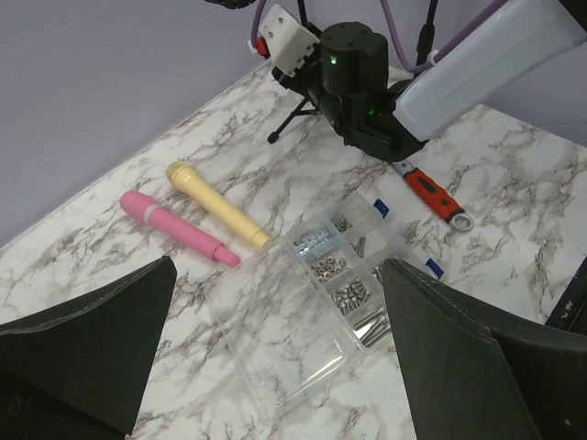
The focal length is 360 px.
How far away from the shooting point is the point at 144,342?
12.0 cm

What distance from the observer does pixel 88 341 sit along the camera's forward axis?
87 millimetres

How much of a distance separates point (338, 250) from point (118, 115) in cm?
46.5

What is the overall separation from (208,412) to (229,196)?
0.33 metres

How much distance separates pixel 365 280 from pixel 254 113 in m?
0.42

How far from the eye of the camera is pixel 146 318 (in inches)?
4.81

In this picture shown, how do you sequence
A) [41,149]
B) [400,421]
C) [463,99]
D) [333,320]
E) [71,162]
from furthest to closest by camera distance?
1. [71,162]
2. [41,149]
3. [333,320]
4. [400,421]
5. [463,99]

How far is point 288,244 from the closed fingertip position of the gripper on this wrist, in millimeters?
400

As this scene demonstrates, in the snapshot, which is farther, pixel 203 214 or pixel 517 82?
pixel 517 82

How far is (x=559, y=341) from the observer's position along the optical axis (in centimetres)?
6.4

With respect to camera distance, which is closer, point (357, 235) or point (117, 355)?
point (117, 355)

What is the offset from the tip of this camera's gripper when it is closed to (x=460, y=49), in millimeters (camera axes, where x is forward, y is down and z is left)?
(157, -169, -148)

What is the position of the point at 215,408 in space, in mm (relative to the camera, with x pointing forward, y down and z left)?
(440, 227, 100)

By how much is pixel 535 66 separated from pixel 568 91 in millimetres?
431

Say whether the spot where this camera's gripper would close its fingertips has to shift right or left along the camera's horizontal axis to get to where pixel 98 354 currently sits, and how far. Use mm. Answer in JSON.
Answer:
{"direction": "left", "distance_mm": 45}

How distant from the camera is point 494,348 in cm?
6.8

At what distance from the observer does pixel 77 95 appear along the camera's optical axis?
1.897 feet

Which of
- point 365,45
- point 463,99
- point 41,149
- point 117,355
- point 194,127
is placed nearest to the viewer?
point 117,355

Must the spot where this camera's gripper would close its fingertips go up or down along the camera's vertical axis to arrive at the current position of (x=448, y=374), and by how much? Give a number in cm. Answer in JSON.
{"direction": "down", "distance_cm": 1.8}

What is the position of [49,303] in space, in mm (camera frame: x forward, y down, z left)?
(542, 121, 377)

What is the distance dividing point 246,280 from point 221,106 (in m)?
0.41

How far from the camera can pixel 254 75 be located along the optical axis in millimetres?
797

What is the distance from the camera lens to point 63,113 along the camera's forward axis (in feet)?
1.89

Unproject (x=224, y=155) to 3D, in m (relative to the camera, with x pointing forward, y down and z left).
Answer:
(0.673, -0.129, 0.134)

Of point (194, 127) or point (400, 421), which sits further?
point (194, 127)

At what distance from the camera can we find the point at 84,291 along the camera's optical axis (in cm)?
54.8

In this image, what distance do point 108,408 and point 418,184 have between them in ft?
1.80
